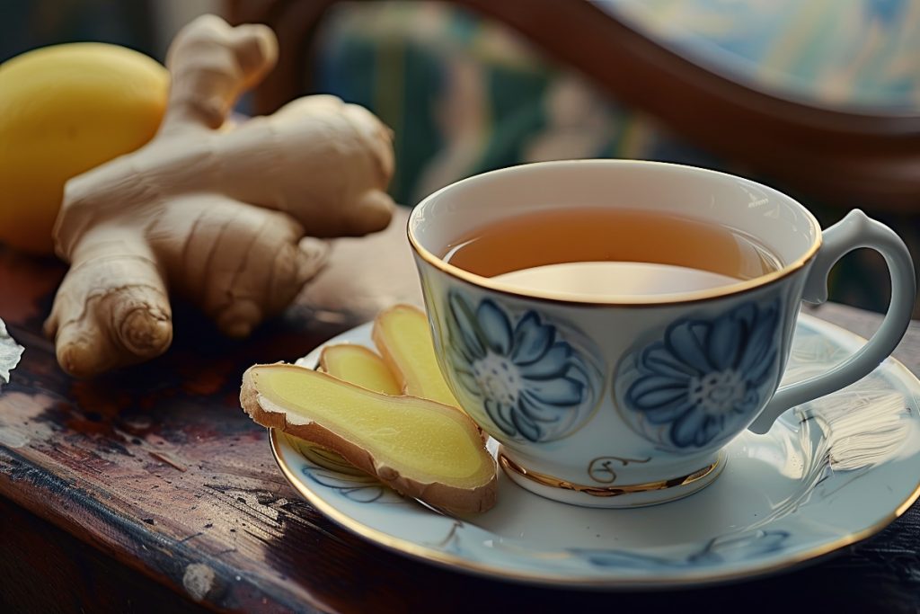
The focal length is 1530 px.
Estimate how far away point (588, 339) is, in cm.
30.3
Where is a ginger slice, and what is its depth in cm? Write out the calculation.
Location: (378, 433)
Edge pixels: (243, 377), (496, 484)
Size in pixels = sqrt((496 - 243)**2 + (484 - 377)**2) = 275 px
Physical size ~ 5.9 cm
Distance from the camera = focal length * physical size / size in pixels = 1530 * 5.9 / 275 = 32.8 cm
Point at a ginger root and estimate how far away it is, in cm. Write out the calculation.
Location: (211, 206)
Edge pixels: (56, 342), (335, 99)
Size in pixels = sqrt((335 - 56)**2 + (342 - 99)**2) = 370 px
Physical size ~ 10.3 cm
Distance from the camera = focal length * physical size / size in pixels = 1530 * 10.3 / 370 = 42.6 cm
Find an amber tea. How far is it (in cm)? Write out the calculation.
Location: (610, 253)
Edge pixels: (450, 250), (778, 261)
Size in pixels = sqrt((778 - 450)**2 + (261 - 250)**2) = 328 px
Physical size ~ 7.9 cm
Distance from the camera = focal length * physical size / size in pixels = 1530 * 7.9 / 328 = 36.9 cm
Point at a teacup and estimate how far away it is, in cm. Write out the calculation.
Location: (633, 348)
Edge pixels: (434, 344), (913, 304)
Size in pixels = sqrt((913 - 434)**2 + (344 - 304)**2) = 481 px
Physical size ~ 9.9 cm
Distance from the camera = focal length * physical size / size in pixels = 1530 * 9.9 / 481 = 31.5 cm
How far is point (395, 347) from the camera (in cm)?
37.5
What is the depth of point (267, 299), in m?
0.422
